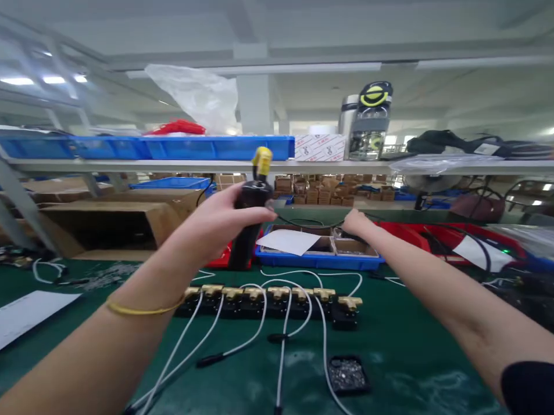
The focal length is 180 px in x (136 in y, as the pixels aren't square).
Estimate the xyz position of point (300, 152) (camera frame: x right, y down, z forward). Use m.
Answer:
(0.061, -0.182, 0.453)

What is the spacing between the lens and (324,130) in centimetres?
59.8

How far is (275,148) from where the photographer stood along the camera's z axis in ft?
1.564

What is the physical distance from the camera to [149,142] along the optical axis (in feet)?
1.686

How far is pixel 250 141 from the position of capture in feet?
1.523

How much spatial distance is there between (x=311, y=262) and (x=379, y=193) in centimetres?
395.5

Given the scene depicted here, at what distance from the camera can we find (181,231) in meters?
0.179

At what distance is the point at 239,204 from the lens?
214 mm

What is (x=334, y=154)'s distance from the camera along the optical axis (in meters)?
0.444

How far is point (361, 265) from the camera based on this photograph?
0.595 meters

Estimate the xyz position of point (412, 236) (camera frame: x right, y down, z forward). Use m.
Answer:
(0.514, 0.147, 0.664)

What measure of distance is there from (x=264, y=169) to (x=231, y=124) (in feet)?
1.552

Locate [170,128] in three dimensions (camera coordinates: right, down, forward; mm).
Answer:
(-276, -271, 490)

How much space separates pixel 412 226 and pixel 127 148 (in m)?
1.023

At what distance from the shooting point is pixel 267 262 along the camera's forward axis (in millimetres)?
629

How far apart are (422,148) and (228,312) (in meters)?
0.893

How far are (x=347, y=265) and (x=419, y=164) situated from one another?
1.485ft
